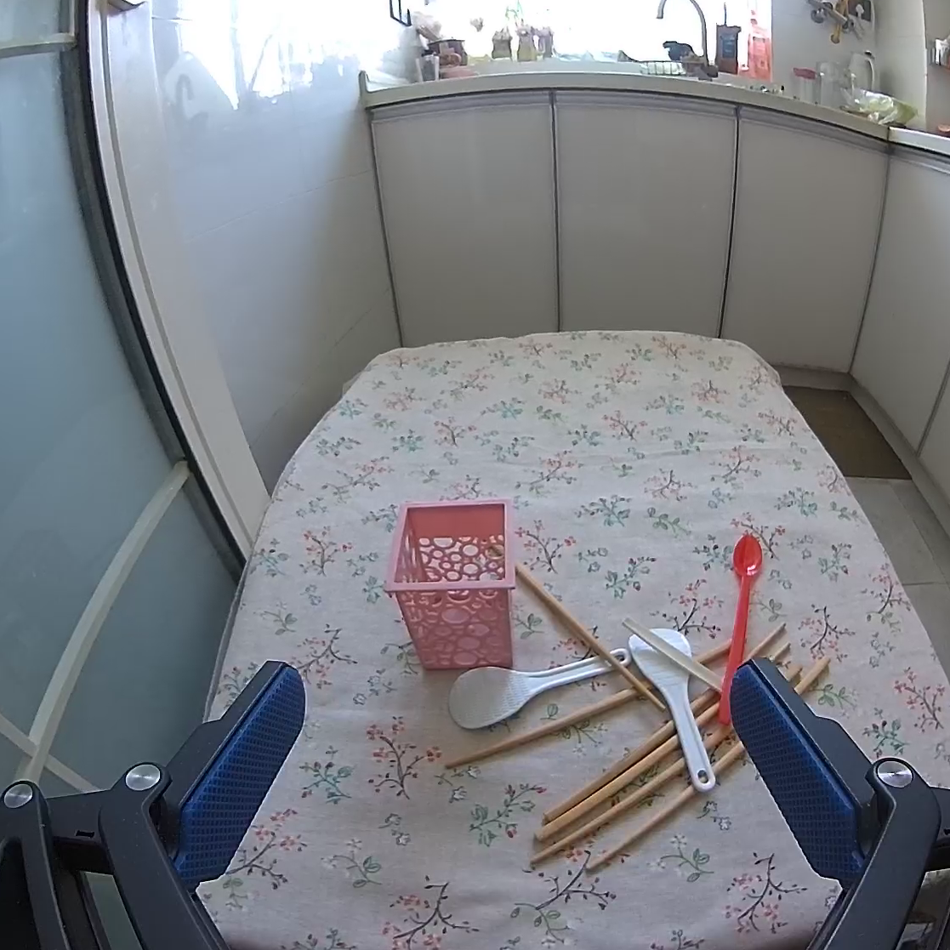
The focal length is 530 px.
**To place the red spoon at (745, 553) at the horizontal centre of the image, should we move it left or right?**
left

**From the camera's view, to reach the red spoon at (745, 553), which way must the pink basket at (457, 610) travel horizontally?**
right

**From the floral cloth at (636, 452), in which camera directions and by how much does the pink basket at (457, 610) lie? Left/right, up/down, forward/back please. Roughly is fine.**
left: 17 centimeters, then down: 13 centimeters, then back: 24 centimeters

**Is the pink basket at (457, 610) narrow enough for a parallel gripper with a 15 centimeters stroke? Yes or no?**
yes

